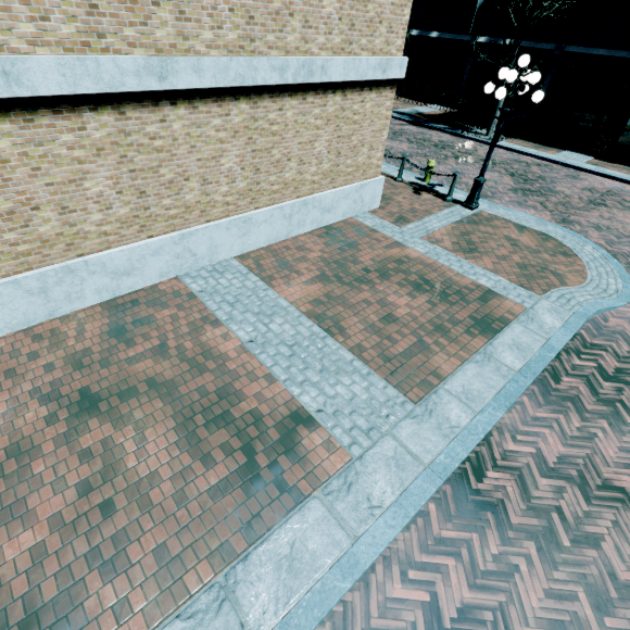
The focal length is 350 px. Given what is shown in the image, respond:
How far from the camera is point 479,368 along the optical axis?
560cm

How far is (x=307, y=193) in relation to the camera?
27.5 feet

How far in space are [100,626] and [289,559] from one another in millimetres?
1713

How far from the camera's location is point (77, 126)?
16.1ft

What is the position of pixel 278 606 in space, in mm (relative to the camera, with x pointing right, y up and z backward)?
(-337, -2696, -3124)

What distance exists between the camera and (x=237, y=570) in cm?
331

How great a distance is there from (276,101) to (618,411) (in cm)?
781

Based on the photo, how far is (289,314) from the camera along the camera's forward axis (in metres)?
6.33

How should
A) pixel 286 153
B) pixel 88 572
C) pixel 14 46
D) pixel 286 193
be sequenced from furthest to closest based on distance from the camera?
1. pixel 286 193
2. pixel 286 153
3. pixel 14 46
4. pixel 88 572

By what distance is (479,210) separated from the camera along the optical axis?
1066 centimetres

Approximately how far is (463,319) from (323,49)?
5772mm

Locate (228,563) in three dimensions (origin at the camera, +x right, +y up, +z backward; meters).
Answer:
(-0.86, -2.48, -3.38)

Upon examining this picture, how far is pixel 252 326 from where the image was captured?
602 cm

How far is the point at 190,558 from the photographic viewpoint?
338 cm

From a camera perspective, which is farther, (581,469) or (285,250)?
(285,250)

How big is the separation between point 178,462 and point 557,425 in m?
5.27

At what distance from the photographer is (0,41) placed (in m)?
4.07

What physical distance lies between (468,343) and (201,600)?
205 inches

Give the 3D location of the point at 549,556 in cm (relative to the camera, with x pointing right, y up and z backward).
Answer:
(255, -264, -372)

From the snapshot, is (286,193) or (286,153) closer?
(286,153)

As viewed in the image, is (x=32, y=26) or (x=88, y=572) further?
(x=32, y=26)

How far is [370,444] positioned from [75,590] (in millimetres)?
3341

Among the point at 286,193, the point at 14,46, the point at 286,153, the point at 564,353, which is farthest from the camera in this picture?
the point at 286,193
